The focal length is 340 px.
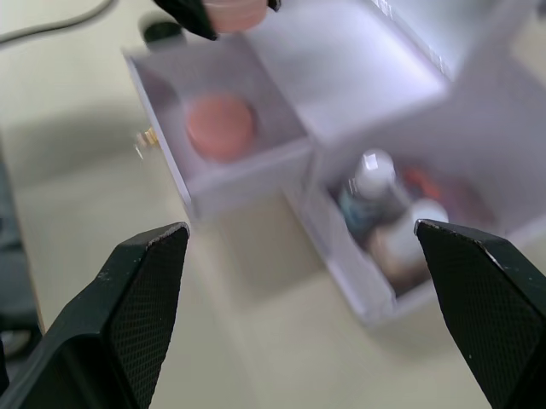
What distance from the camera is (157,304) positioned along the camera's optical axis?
7.6 cm

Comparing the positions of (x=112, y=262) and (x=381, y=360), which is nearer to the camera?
(x=112, y=262)

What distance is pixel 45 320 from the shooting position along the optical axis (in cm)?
27.5

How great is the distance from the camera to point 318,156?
247 mm

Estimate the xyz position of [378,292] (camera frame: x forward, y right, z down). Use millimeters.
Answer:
(247, 77, 67)

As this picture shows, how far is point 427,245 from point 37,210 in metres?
0.351

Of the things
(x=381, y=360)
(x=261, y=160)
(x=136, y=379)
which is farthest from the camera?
(x=381, y=360)

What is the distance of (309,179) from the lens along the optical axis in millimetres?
277

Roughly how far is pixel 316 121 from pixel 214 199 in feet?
0.300

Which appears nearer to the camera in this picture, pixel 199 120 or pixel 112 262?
pixel 112 262

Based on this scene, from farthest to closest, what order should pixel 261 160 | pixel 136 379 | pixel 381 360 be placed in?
pixel 381 360 > pixel 261 160 > pixel 136 379

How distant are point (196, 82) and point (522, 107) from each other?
11.07 inches

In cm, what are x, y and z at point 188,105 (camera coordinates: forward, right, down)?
(29.7, -7.6, -8.5)

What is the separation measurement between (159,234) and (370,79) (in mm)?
235

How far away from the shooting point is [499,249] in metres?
0.072

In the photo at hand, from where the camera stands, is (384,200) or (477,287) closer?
(477,287)

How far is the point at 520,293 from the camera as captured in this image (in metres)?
0.061

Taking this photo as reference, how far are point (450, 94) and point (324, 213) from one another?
13.4cm

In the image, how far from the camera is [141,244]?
0.075 meters

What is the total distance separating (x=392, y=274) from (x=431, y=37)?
0.201 m

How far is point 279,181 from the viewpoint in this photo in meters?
0.261

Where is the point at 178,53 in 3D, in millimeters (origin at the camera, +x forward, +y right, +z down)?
(283, -80, -126)

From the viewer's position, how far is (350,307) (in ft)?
0.974
